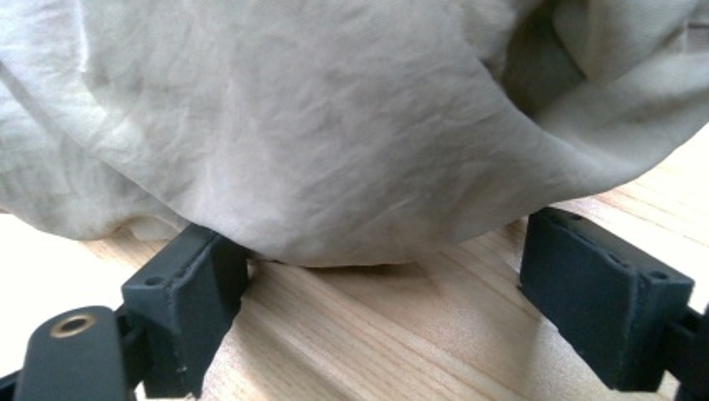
- From where this photo was taken, how far away is the cloth at column 335, row 142? Round it.
- Its depth is about 6 centimetres.
- Give me the depth of point column 571, row 241. Round it.
- That's 7 centimetres.
- distance camera point column 462, row 311
Round it.
- The camera is 11 centimetres from point column 462, row 311.
- Out of point column 649, row 268 and point column 320, row 284, which is closer in?
- Looks like point column 649, row 268.
- Which is at a greater distance from the camera, point column 529, row 385 or point column 183, row 338?
- Point column 529, row 385 is further.
- Could you tell me how far apart point column 206, row 308 and the cloth at column 335, row 142 really are? Round it.
- Somewhere around 4 centimetres.
